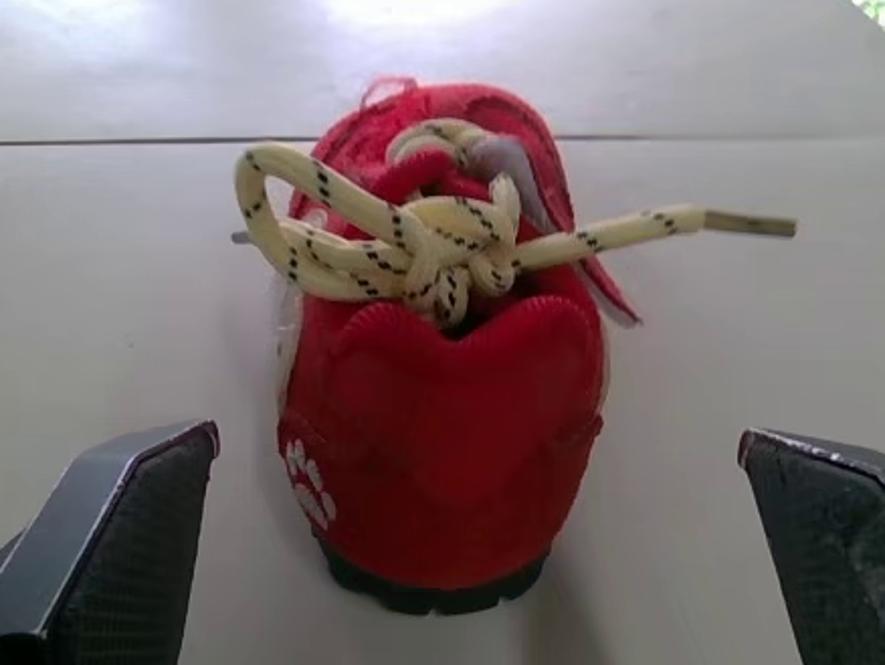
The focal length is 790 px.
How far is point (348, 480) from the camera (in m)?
0.116
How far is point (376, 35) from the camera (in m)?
0.314
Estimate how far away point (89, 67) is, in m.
0.288
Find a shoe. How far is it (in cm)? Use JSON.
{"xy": [443, 354], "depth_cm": 9.9}
